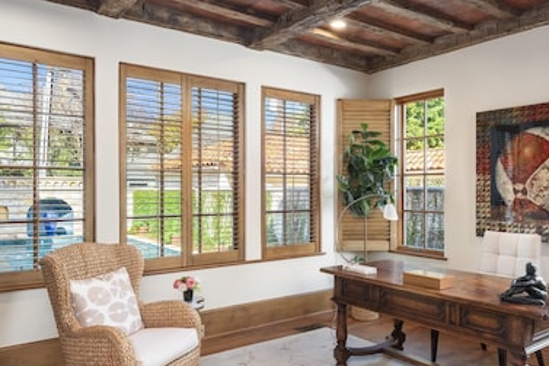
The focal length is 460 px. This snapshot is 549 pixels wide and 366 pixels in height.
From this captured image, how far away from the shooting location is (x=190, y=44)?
14.1ft

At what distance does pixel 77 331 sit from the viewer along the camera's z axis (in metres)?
2.63

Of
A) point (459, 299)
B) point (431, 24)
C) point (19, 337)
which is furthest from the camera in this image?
point (431, 24)

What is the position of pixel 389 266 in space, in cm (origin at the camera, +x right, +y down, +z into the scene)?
(95, 68, 369)

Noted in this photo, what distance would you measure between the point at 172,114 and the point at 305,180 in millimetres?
1621

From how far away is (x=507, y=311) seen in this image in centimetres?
229

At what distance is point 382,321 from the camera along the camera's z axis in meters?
4.64

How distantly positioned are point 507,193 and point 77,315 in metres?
3.59

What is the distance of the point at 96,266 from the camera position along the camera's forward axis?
3115 mm

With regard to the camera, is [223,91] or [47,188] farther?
[223,91]

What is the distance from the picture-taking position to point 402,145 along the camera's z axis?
5255mm

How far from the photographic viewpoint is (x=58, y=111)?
12.0ft

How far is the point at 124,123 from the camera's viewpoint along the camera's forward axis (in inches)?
155

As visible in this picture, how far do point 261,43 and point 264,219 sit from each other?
5.59 feet

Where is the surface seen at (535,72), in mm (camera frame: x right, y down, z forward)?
(2269, -957, 3957)

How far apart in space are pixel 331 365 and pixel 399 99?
3099 mm

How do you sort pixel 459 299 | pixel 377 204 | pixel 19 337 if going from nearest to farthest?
pixel 459 299 → pixel 19 337 → pixel 377 204

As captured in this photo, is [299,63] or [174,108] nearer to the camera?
[174,108]

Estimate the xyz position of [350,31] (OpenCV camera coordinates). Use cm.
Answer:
(77, -150, 468)

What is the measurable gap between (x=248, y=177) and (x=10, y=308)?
226 centimetres

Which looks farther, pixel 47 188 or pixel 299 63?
pixel 299 63

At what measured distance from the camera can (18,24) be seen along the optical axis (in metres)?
3.51

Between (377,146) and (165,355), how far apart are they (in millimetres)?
3230
